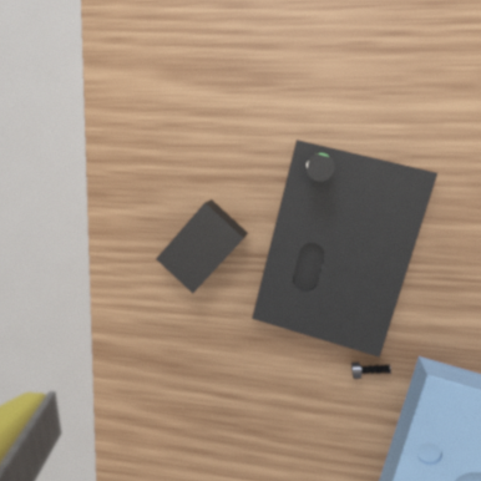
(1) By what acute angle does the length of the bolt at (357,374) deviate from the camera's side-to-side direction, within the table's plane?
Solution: ~9 deg
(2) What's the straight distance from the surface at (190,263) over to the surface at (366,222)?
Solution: ~13.4 centimetres
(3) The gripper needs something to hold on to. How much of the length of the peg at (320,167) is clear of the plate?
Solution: ~2.8 centimetres
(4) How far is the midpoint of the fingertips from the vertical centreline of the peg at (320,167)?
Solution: ~4.2 centimetres
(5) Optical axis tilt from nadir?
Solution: ~17 deg
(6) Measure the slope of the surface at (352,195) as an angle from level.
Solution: ~0 deg
